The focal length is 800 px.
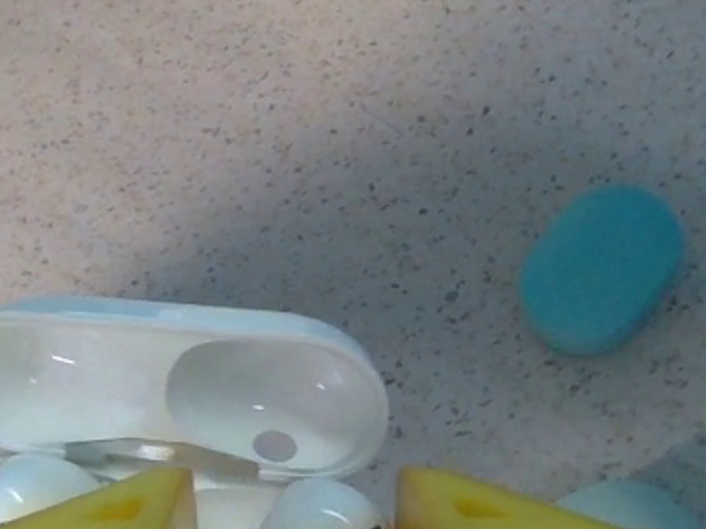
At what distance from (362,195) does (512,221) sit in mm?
63

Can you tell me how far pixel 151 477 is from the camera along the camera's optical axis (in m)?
0.086

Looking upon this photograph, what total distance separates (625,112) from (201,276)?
18.4cm

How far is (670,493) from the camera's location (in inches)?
10.08

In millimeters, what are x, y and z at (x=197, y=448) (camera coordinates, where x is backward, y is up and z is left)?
(-106, -25, 21)

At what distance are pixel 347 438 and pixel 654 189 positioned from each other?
22.9 centimetres

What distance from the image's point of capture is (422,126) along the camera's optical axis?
340 mm

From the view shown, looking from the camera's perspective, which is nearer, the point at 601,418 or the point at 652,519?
the point at 652,519

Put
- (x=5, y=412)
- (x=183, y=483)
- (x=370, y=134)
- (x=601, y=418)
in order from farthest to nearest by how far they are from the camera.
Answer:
1. (x=370, y=134)
2. (x=601, y=418)
3. (x=5, y=412)
4. (x=183, y=483)

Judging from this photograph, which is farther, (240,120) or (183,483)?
(240,120)

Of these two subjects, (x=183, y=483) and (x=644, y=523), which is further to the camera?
(x=644, y=523)

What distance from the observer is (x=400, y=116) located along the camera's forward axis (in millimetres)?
345

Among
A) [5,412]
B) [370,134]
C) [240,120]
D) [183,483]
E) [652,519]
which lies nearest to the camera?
[183,483]

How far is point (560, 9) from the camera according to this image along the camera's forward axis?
1.138ft

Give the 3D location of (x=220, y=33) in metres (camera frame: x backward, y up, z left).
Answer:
(-0.399, 0.119, 0.069)

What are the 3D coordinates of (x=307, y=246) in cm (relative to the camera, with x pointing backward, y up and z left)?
(-32.9, 0.8, 1.9)

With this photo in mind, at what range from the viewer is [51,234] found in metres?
0.370

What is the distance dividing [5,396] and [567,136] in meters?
0.260

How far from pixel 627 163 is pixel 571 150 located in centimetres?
2.1

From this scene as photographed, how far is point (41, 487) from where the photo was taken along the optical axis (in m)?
0.102

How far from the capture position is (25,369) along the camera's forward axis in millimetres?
104

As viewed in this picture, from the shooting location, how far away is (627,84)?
0.322 meters

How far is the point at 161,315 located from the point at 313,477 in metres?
0.030
